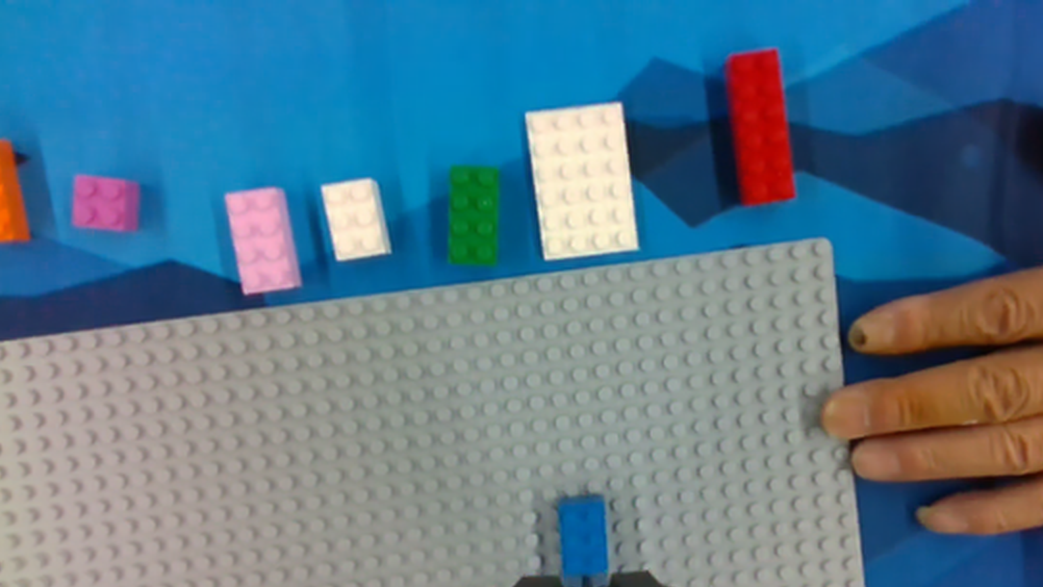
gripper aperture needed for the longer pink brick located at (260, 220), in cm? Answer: 1.9 centimetres
